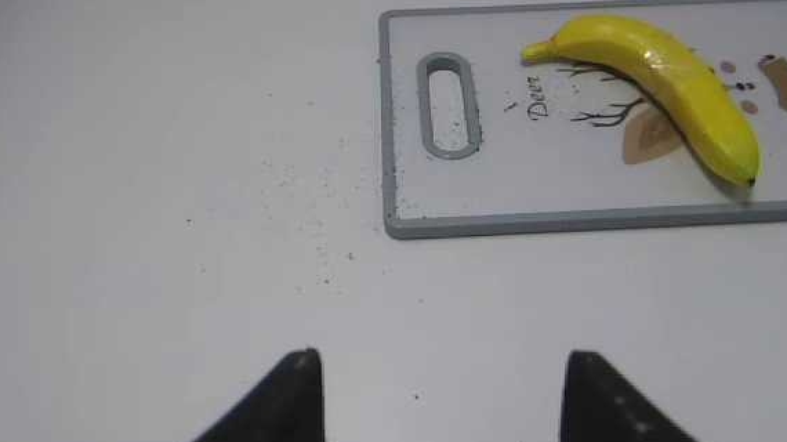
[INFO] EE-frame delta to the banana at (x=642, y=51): Right 140 millimetres; up 20 millimetres; forward 373 millimetres.
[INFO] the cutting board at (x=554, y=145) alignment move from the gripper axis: Right 79 millimetres; down 38 millimetres.
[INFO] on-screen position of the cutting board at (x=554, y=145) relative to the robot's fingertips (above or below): Above.
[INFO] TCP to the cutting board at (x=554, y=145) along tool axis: 342 millimetres.
